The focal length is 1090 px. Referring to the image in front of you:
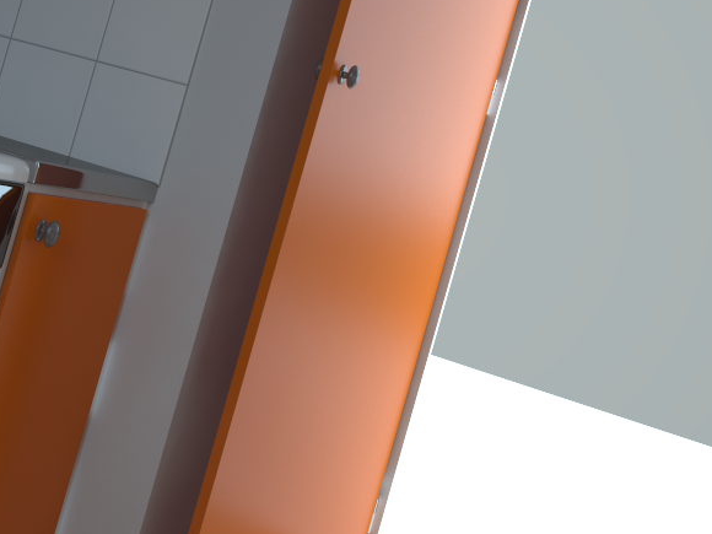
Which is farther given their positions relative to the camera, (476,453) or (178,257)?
(476,453)

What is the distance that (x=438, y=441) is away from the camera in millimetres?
10253

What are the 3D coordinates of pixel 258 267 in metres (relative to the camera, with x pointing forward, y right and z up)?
(2.01, -0.18, 0.00)

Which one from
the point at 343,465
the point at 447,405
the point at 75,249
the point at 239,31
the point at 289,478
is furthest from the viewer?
the point at 447,405

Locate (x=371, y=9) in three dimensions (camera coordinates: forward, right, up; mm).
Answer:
(1835, 26, 441)

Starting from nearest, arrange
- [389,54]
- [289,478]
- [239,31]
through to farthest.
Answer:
1. [239,31]
2. [389,54]
3. [289,478]

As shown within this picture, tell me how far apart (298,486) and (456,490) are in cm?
665

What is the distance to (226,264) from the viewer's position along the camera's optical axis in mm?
1876

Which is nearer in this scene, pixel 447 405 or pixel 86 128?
pixel 86 128

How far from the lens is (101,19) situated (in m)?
1.91

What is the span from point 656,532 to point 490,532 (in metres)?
2.11

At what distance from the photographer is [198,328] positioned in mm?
1844

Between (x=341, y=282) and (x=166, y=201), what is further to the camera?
(x=341, y=282)

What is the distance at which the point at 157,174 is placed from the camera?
1866 millimetres

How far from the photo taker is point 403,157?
2165 mm

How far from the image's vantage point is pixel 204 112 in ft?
6.07

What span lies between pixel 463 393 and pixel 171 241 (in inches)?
465

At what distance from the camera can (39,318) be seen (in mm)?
1651

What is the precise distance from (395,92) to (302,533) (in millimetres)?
909

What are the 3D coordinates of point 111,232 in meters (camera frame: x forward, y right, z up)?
(1.77, -0.40, 0.06)

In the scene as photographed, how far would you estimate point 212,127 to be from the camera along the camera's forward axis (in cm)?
184

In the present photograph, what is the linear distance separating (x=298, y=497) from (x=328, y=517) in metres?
0.21

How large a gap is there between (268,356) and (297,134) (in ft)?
1.39
